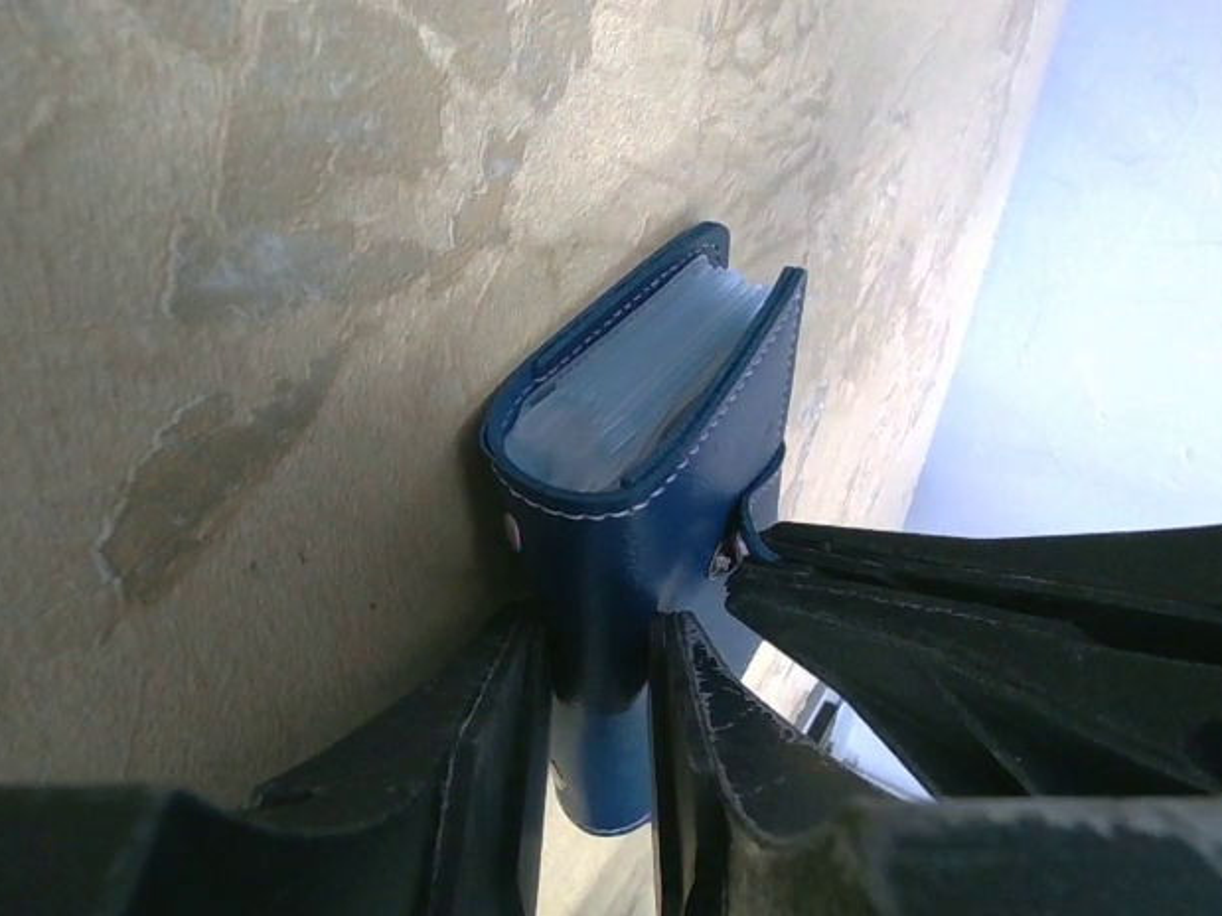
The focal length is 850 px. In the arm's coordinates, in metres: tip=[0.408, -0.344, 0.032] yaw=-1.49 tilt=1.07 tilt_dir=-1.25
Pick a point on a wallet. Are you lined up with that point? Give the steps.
Wallet: pixel (632, 522)
Going straight down, the gripper lands at: (526, 585)
Error right in the picture: about -0.012 m, after correcting for the viewing angle (in raw pixels, the point is right of the landing spot)
Error up in the picture: about 0.035 m
Picture right, in the arm's axes = (cos(yaw), sin(yaw)) = (cos(-1.49), sin(-1.49)) = (0.081, -0.997)
Picture up, in the arm's axes = (-sin(yaw), cos(yaw)) = (0.997, 0.081)
Move = error right * picture right + error up * picture up = -0.012 * (0.081, -0.997) + 0.035 * (0.997, 0.081) = (0.034, 0.015) m
New position = tip + move = (0.408, -0.344) + (0.034, 0.015) = (0.442, -0.329) m
Length of the move = sqrt(0.034^2 + 0.015^2) = 0.037 m
Lined up (within 0.02 m)? 0.037 >= 0.02, so no
